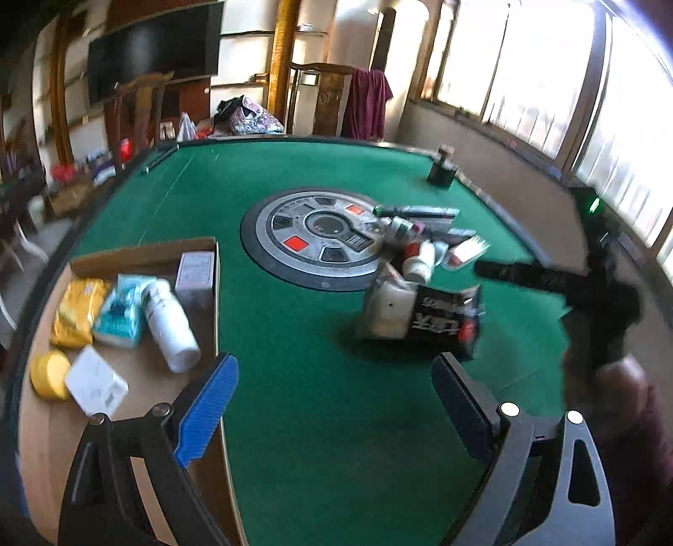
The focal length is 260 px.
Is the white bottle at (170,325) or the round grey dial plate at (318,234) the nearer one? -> the white bottle
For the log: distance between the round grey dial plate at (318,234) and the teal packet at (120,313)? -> approximately 24.3 cm
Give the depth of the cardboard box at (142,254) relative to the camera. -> approximately 21.2 cm
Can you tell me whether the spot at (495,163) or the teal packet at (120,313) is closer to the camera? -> the teal packet at (120,313)
